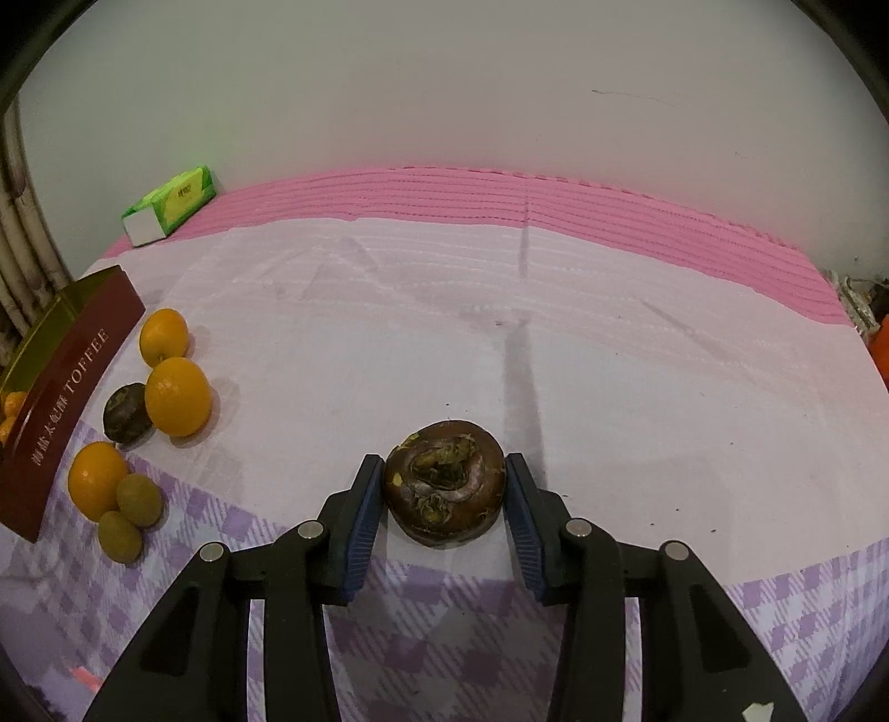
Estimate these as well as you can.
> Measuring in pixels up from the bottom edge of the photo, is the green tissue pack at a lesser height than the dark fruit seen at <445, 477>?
no
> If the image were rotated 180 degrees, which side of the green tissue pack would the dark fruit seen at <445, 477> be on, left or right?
left
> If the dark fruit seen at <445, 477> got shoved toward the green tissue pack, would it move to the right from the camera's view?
no
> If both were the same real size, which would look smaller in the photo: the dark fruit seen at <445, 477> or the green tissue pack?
the green tissue pack
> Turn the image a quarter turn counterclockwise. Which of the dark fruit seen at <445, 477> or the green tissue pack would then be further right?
the dark fruit
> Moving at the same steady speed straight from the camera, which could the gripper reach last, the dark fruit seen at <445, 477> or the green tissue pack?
the green tissue pack
